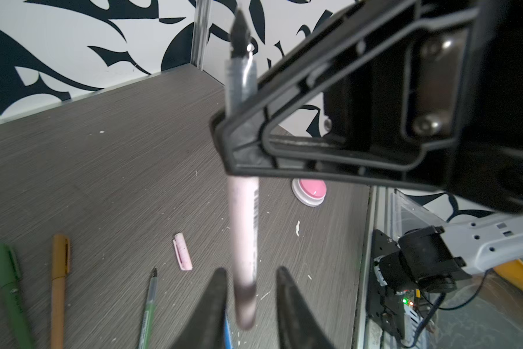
- If the gripper were lined up over the green pen at column 151, row 294 but meant to reach the orange pen at column 62, row 244, which way should it shift in the image, left or right?
A: left B: right
- A
- With a barrier placed midway between the orange pen at column 62, row 244 and the green pen at column 151, row 294, which side of it in the image, left or right, would the arm reach to grab the green pen at column 151, row 294?
A: left B: right
- B
